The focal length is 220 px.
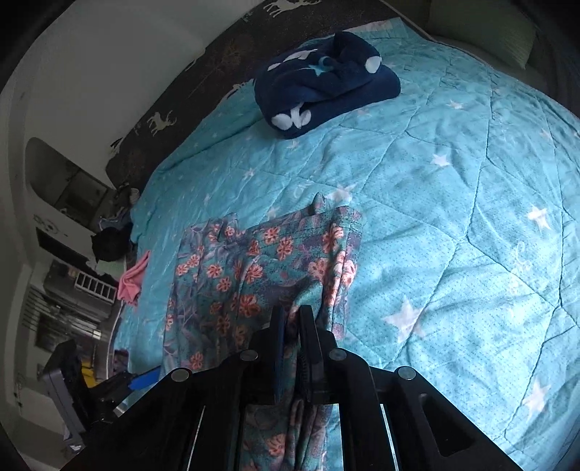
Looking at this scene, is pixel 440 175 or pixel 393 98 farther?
pixel 393 98

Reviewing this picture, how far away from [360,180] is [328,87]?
13.0 cm

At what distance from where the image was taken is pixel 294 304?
13.3cm

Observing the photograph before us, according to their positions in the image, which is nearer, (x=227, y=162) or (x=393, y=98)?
(x=393, y=98)

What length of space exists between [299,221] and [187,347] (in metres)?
0.16

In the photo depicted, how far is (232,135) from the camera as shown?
66.3 centimetres

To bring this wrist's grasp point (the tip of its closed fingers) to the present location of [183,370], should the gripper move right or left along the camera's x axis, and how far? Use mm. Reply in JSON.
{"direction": "left", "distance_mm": 40}

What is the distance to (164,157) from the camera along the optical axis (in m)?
1.00

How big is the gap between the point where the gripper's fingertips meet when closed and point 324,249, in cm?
4.8

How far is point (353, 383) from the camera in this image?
0.06 metres

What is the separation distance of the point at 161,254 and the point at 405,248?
45.9 cm

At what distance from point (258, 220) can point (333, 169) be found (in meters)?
0.10

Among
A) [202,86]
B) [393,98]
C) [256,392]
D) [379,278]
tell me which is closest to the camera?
[256,392]

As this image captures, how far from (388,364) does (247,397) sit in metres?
0.09

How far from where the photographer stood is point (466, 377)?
79mm

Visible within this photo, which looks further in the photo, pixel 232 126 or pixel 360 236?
pixel 232 126

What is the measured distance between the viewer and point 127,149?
3.417ft

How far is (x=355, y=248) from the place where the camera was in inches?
5.82

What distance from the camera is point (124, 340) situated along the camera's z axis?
0.72 metres

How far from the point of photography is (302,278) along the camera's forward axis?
14.5 centimetres

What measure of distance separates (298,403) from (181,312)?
0.16 metres

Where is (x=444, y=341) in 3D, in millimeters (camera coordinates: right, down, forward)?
(85, 48, 97)

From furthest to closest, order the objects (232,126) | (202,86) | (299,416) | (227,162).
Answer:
(202,86), (232,126), (227,162), (299,416)

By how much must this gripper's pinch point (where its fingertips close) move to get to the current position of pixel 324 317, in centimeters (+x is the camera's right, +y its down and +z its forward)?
(1.7, -0.1, -0.7)

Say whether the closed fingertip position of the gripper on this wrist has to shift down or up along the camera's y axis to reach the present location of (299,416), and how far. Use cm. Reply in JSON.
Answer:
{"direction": "down", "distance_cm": 5.1}

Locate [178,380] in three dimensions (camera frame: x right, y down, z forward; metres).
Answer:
(-0.039, 0.043, 0.061)

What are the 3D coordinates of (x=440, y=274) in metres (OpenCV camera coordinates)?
(0.091, 0.012, 0.115)
